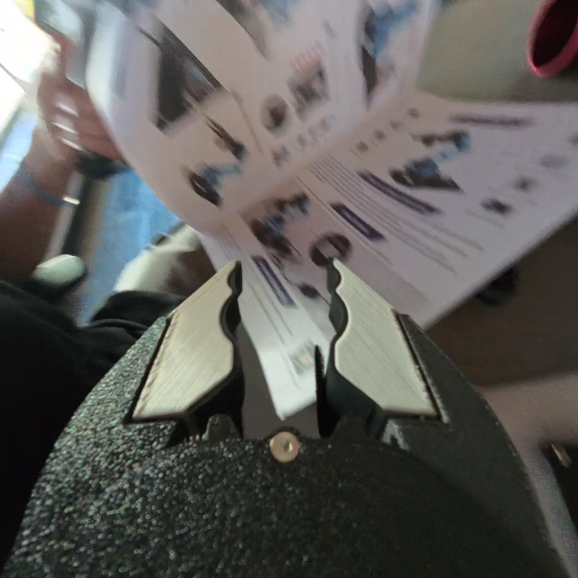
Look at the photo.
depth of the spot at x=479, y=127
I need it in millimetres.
235 mm

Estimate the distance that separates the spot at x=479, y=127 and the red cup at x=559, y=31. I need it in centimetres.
12.7 cm

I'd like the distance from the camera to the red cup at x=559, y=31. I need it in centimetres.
24.0 cm

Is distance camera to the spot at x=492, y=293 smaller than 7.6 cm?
nope

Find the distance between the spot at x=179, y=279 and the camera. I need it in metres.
0.394 m

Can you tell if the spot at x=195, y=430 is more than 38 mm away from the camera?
yep

